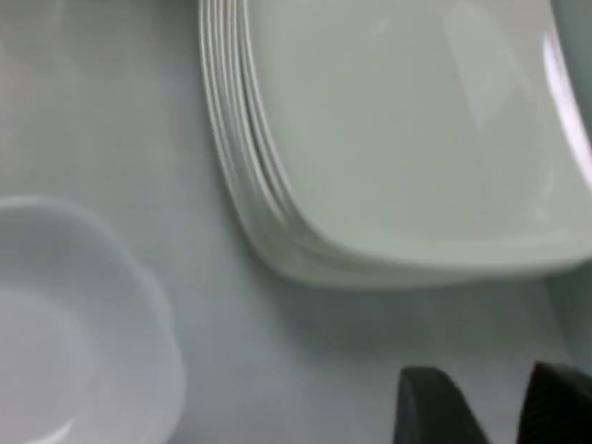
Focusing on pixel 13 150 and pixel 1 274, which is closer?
pixel 1 274

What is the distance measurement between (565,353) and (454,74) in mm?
206

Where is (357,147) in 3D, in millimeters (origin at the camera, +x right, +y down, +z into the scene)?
(33, -40, 350)

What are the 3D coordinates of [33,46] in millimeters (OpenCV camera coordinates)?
(-143, -96, 348)

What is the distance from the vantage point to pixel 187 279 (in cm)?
35.0

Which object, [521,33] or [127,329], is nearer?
[127,329]

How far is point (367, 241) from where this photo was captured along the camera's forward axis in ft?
1.048

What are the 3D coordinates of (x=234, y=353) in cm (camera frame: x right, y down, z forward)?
(-3.3, 7.2, 35.0)

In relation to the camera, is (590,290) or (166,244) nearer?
(166,244)

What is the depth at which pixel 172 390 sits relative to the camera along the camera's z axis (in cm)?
27.8

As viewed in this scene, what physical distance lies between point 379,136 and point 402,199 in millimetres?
38

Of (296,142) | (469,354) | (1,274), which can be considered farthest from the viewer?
(469,354)

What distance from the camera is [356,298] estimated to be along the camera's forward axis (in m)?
0.394

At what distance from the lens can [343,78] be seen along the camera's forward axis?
365 millimetres

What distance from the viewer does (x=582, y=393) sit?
9.6 centimetres

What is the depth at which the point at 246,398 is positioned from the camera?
1.134 ft

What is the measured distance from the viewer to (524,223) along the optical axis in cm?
38.5

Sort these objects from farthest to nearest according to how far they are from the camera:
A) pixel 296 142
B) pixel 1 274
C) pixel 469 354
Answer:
pixel 469 354 → pixel 296 142 → pixel 1 274

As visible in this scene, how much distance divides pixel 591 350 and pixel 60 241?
373 mm

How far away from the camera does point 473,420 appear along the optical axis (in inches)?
3.65

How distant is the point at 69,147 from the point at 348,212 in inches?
5.99

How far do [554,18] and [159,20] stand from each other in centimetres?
26.7
